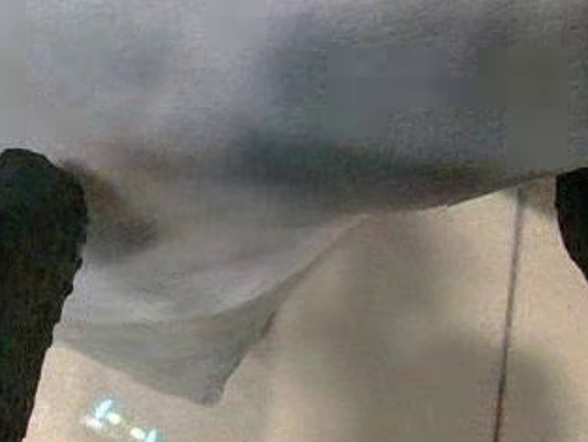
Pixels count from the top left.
range point (x=316, y=320) to point (x=461, y=40) (centimetres): 43.3
point (x=316, y=320) depth (centimetres): 49.5
far object point (x=404, y=14) vs point (x=395, y=283): point (x=395, y=283)
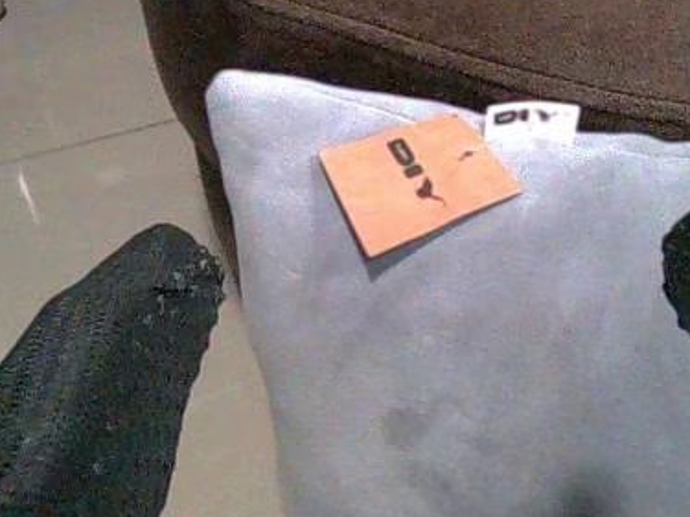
range the orange tag at (x=418, y=179) to point (x=477, y=499) (centimetres): 9.7
the orange tag at (x=418, y=179) depth (centimetres): 23.6
far object point (x=74, y=337) vs point (x=490, y=212): point (x=490, y=212)
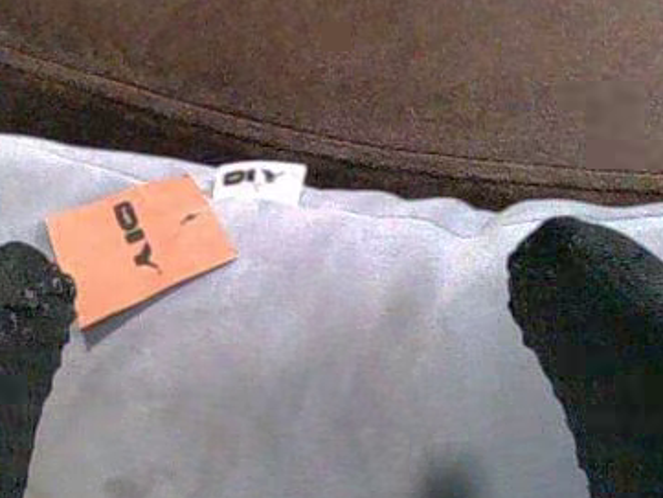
range the pillow at (x=344, y=392) to point (x=280, y=179) (centimetres): 7.4
the pillow at (x=344, y=392) depth (centimetres): 20.4
far object point (x=221, y=384) vs point (x=280, y=179): point (x=280, y=179)
